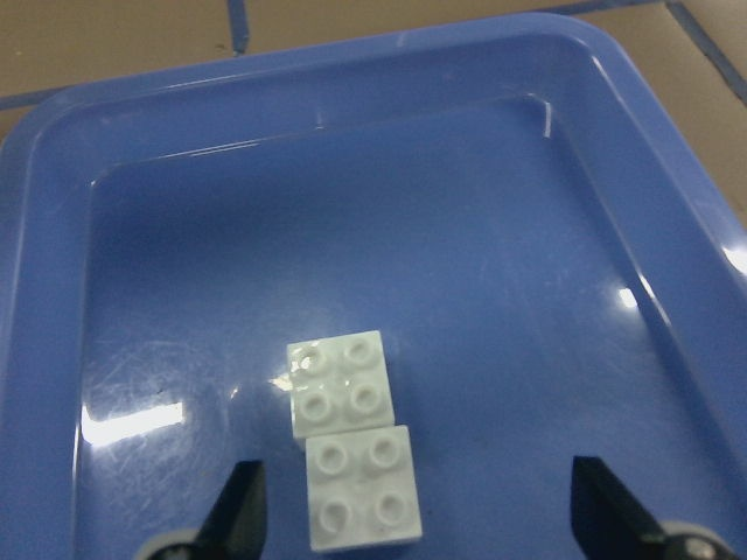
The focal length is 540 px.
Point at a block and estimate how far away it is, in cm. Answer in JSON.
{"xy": [358, 471], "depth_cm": 16.1}
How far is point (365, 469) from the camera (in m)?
0.161
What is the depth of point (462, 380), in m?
0.195
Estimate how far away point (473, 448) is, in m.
0.184
